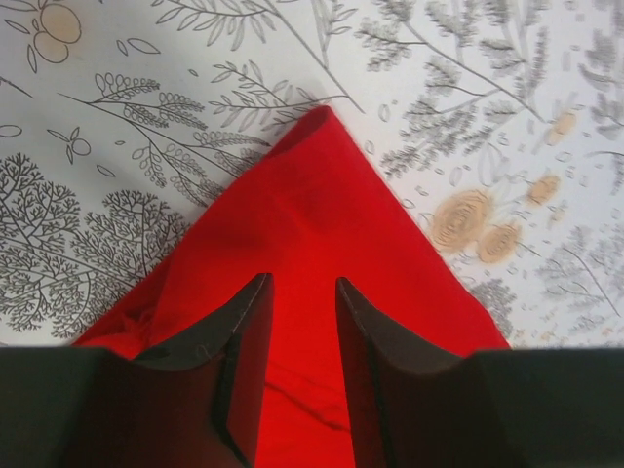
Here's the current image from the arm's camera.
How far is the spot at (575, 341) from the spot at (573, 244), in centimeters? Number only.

14.2

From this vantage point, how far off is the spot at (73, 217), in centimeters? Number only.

13.9

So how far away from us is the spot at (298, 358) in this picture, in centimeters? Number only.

22.0

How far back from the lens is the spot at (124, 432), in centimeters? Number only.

3.7

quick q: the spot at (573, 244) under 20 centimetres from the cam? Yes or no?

no

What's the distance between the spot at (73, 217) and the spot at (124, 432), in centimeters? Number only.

12.5

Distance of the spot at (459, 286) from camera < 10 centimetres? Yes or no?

no

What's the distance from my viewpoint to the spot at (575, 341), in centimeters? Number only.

34.5

